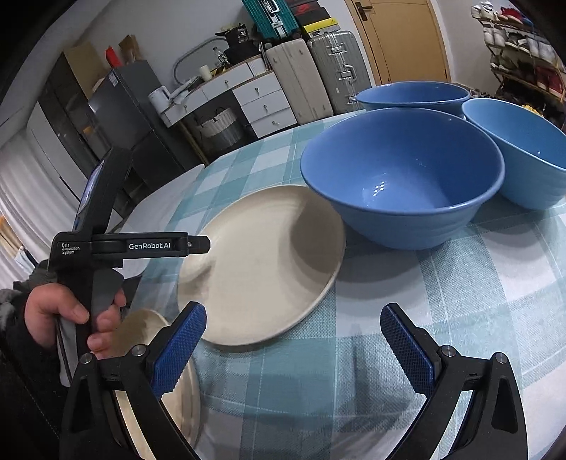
Estimate how far from the lens the spot at (452, 327) is. Measure in millimetres. Answer in a sentence.

The distance from the camera to the spot at (452, 327) is 120 millimetres.

Using depth, how far is the cream plate seen at (262, 265) from the spot at (452, 327), in millimetres? Answer in a sentence.

Measured point to point, the cream plate seen at (262, 265) and the spot at (452, 327) are 186 millimetres apart.

How much distance separates the camera from the cream plate seen at (262, 265), in millimetres? Answer in a sentence.

Along the camera's viewing axis, the cream plate seen at (262, 265) is 224 millimetres out.

